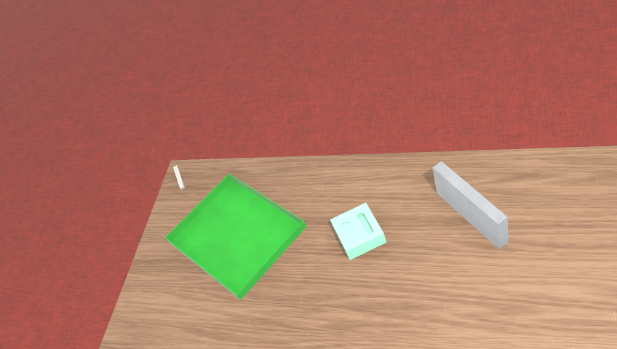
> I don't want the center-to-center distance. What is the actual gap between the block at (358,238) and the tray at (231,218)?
55 millimetres
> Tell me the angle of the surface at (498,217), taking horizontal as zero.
1°
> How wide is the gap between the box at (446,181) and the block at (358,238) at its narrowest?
127 millimetres
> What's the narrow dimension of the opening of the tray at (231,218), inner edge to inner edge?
183 millimetres
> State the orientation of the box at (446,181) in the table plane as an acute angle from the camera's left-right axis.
57°
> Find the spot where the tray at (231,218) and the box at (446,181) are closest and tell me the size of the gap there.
253 millimetres
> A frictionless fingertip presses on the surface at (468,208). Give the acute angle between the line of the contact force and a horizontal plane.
0°
